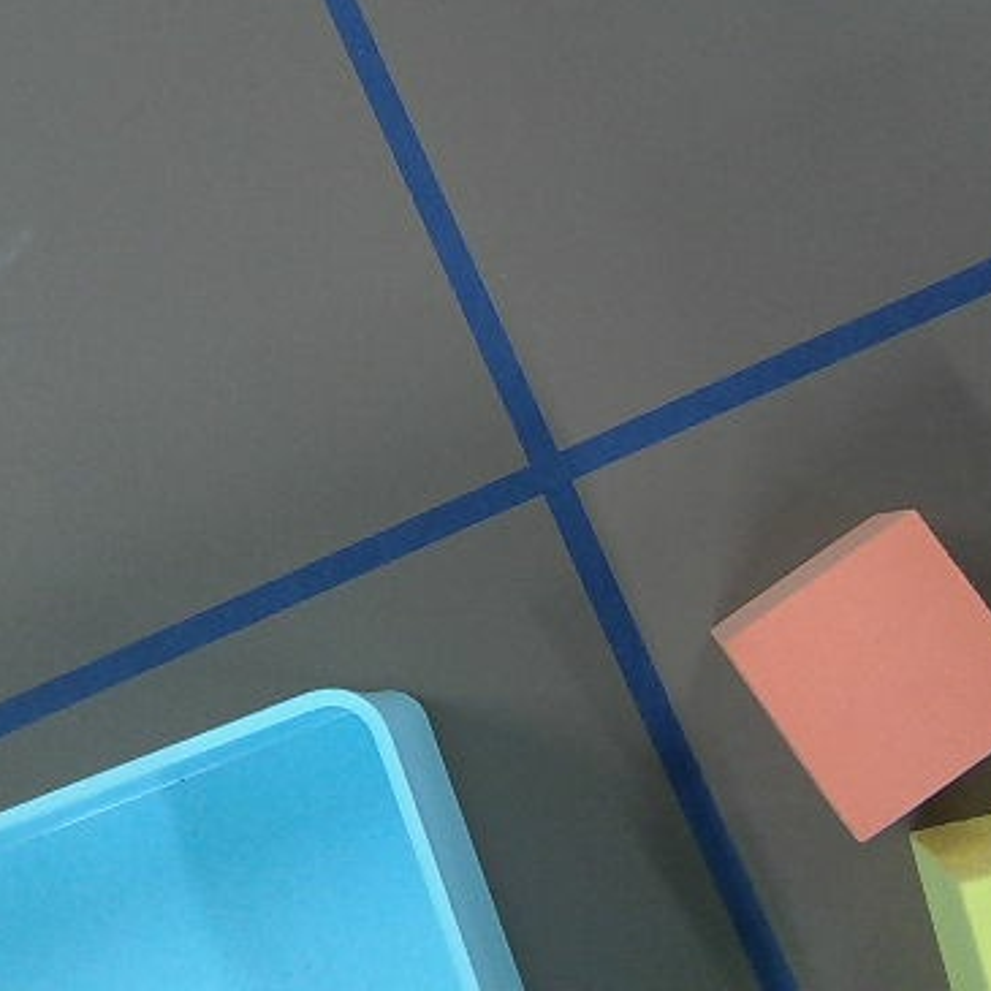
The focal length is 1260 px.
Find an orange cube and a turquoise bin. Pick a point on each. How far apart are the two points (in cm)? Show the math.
Orange cube: at (875, 658), depth ~ 33.1 cm
Turquoise bin: at (283, 848), depth ~ 39.1 cm
Difference in the image plane ~ 18.2 cm
Depth difference = 39.1 - 33.1 = 6.0 cm
Straight-line distance = sqrt(difference in the image plane**2 + depth difference**2) = sqrt(18.2**2 + 6.0**2) = 19.2 cm
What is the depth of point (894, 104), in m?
0.413
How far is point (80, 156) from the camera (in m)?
0.433
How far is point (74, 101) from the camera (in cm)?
43.6
